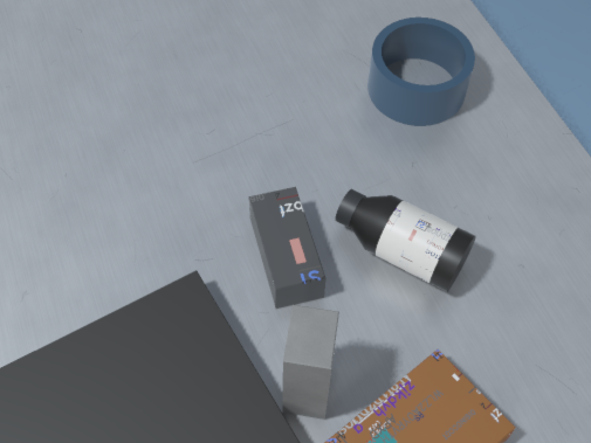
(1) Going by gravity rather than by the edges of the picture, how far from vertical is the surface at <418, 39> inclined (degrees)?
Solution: 0
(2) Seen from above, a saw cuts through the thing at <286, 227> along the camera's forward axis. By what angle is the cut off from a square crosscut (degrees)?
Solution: 75
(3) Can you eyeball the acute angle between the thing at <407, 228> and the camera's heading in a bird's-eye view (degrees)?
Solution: 60
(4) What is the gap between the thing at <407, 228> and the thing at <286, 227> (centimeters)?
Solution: 2.5
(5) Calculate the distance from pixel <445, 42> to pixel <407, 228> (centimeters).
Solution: 22.3
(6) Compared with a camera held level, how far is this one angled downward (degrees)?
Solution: 58
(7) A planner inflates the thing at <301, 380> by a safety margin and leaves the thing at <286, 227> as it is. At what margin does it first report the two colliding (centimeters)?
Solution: 4.6
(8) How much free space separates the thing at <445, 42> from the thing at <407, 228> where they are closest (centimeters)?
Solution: 10.3
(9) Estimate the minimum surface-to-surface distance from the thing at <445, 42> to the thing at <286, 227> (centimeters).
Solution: 13.4
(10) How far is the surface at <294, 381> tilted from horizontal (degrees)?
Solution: 90
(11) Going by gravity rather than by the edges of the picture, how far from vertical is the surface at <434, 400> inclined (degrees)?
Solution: 90
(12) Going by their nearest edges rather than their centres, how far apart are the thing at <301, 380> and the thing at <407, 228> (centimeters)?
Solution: 9.5
